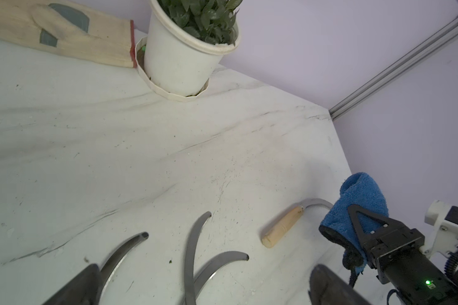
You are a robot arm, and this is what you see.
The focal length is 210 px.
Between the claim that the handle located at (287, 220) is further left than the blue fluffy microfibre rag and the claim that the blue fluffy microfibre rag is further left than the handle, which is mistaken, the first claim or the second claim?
The second claim

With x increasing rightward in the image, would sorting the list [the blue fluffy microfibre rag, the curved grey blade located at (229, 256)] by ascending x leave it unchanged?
No

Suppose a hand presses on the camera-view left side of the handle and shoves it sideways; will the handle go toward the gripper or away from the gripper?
Away from the gripper

